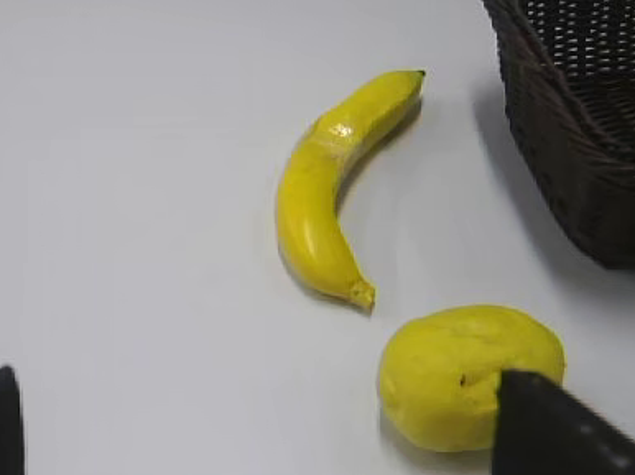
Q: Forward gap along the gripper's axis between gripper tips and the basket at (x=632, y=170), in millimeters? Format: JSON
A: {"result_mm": 266}
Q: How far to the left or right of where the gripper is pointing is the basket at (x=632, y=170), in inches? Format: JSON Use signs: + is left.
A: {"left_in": -7.1}
